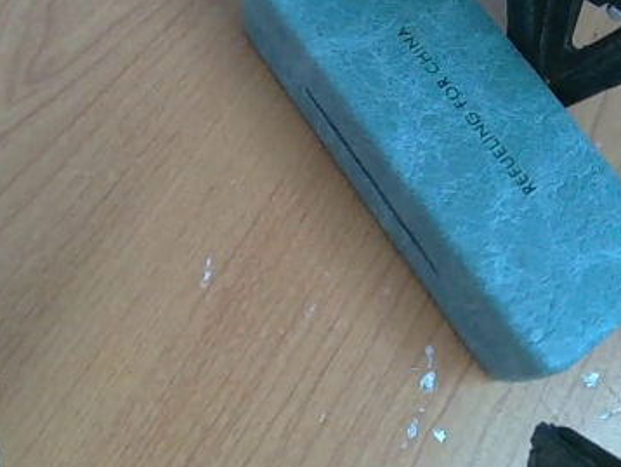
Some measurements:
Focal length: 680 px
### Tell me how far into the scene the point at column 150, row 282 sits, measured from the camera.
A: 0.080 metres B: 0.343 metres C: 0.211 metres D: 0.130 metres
C

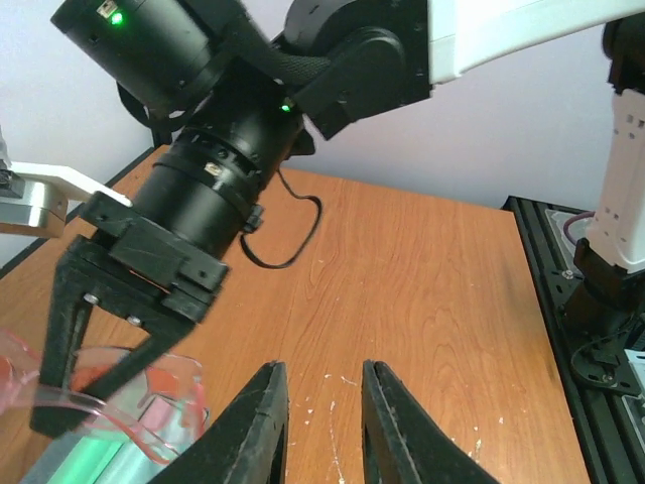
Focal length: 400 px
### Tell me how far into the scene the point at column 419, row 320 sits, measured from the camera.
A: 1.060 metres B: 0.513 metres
B

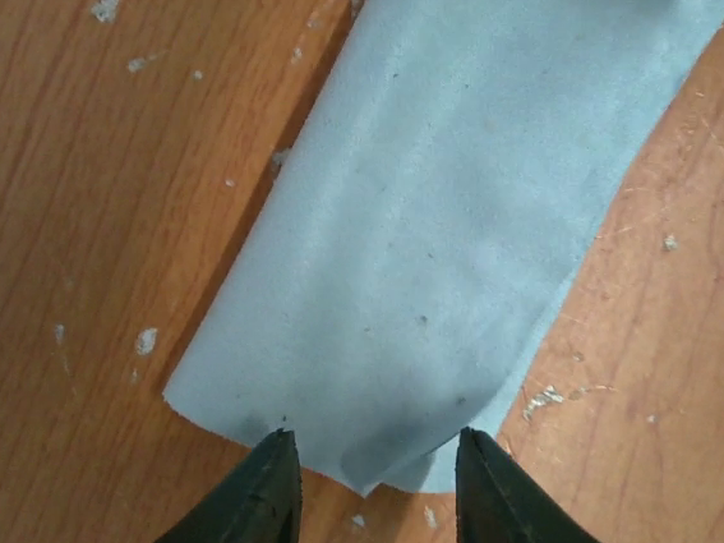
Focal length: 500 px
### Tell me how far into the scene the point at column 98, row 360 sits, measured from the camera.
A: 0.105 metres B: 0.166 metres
A

